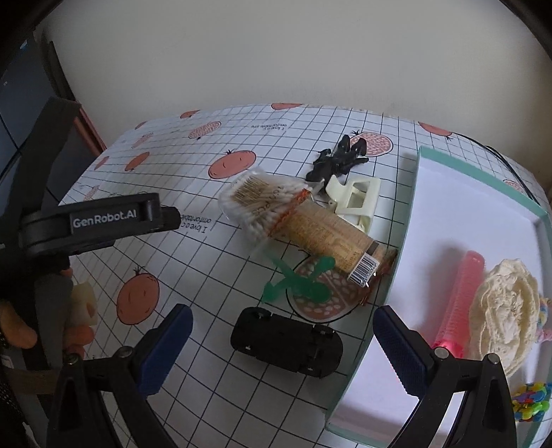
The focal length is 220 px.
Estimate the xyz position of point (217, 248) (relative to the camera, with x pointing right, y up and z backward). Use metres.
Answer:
(-0.058, -0.024, -0.211)

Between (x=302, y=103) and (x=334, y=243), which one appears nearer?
(x=334, y=243)

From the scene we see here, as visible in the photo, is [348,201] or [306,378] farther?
[348,201]

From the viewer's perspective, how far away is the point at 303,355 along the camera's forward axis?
115 mm

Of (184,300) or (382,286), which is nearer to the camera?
(382,286)

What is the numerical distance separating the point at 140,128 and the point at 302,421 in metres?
0.842

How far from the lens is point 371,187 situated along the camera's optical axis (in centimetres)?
18.0

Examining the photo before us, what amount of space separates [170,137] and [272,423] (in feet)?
1.769

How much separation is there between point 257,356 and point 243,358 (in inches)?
1.17

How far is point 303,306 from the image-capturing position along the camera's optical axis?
0.522 ft

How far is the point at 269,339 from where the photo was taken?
0.125 meters

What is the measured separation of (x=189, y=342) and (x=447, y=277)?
23.0cm

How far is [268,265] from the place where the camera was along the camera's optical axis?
0.188 metres

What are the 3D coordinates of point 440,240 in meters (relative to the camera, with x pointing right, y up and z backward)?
(0.155, -0.013, -0.162)

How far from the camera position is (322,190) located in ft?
0.677

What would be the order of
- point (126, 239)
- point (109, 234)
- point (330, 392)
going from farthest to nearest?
1. point (126, 239)
2. point (330, 392)
3. point (109, 234)

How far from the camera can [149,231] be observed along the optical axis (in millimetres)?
100

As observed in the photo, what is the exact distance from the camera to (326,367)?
108 mm

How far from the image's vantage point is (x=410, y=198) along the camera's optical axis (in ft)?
0.643

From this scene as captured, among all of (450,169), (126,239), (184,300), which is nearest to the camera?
(184,300)

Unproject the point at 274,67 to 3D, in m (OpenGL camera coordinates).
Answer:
(-0.005, 0.344, -0.386)

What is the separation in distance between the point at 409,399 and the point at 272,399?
3.97 inches

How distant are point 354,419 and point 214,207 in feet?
0.818
